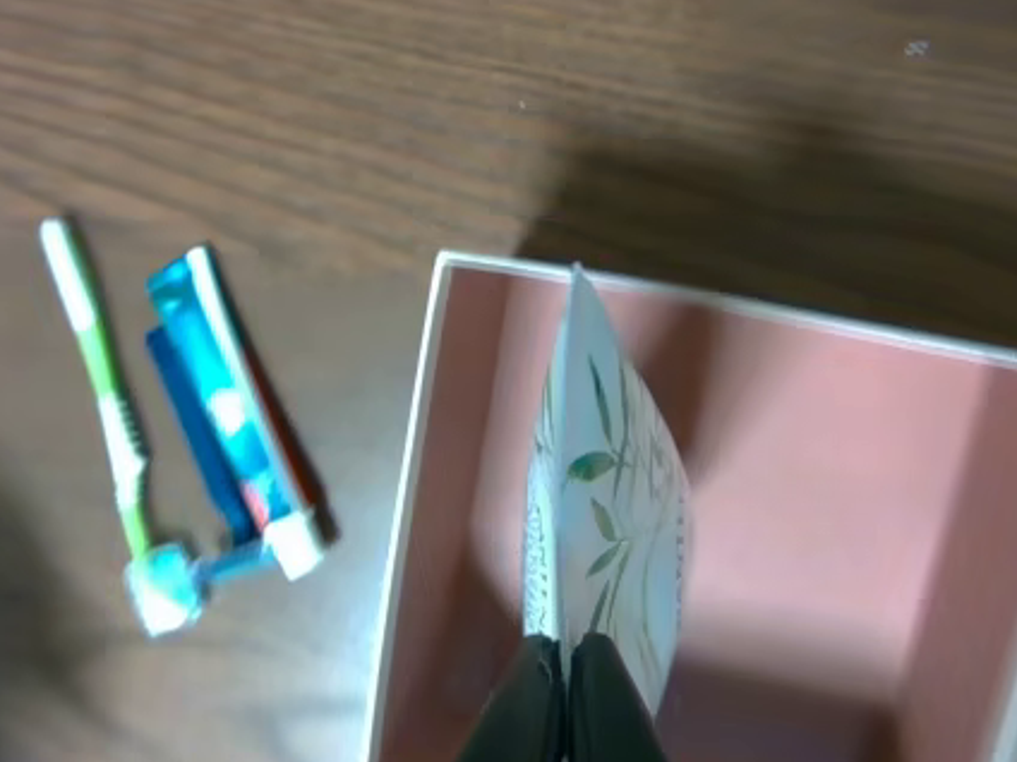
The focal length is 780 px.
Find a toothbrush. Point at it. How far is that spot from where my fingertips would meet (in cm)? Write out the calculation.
Where the fingertips would meet: pixel (557, 699), depth ≈ 9.5 cm
Toothbrush: pixel (63, 248), depth ≈ 34.0 cm
Forward = object depth - fingertip depth = 34.0 - 9.5 = 24.5 cm
Right of the fingertips ≈ -21.8 cm
Down from the fingertips ≈ -10.8 cm
Straight-line distance = √(forward² + right² + down²) = √(24.5² + (-21.8)² + (-10.8)²) = 34.5 cm
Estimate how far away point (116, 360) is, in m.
0.348
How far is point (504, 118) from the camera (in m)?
0.305
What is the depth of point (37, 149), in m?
0.339
